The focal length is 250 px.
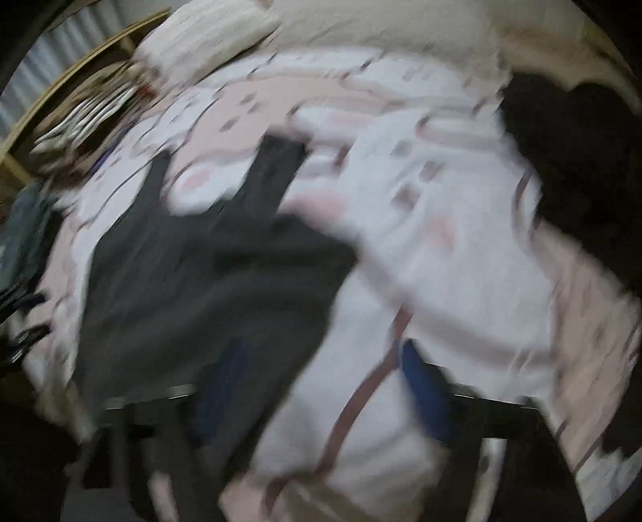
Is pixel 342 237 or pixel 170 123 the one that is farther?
pixel 170 123

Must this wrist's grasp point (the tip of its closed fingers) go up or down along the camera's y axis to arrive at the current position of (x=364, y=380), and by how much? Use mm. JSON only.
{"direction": "down", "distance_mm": 33}

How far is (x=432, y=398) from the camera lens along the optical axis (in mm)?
82

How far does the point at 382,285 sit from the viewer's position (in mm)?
177

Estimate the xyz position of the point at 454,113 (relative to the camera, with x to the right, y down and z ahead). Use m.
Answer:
(0.167, -0.209, 0.234)

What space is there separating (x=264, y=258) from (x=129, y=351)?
173mm

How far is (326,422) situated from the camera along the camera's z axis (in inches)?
5.89

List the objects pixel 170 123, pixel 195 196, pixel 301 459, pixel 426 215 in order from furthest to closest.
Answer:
pixel 170 123 → pixel 195 196 → pixel 426 215 → pixel 301 459

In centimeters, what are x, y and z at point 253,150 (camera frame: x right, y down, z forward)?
(-8.1, -14.8, 25.7)

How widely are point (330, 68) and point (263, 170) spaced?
0.261 meters

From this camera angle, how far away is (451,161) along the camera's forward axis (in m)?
0.208

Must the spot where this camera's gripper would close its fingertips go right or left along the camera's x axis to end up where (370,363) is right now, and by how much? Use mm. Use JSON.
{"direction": "right", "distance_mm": 31}

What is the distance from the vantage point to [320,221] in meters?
0.205

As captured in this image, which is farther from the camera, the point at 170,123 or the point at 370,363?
the point at 170,123

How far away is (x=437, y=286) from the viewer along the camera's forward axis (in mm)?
169

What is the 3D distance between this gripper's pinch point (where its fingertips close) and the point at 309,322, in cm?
4.9

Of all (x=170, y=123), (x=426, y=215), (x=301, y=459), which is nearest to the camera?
(x=301, y=459)

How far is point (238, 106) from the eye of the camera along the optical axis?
30.7 cm

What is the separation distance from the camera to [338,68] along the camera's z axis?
30.7 centimetres

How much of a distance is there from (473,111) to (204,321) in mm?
396

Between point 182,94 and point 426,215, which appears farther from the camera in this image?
point 182,94

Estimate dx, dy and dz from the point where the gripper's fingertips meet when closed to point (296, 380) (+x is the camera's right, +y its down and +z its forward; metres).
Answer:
(-0.020, 0.036, 0.034)

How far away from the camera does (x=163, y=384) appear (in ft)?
0.565

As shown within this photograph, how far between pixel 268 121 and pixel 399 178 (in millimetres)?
194

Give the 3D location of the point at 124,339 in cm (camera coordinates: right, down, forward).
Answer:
(-20.9, 6.6, 19.5)

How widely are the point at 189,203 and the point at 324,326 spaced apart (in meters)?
0.204

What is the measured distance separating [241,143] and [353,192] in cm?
16.6
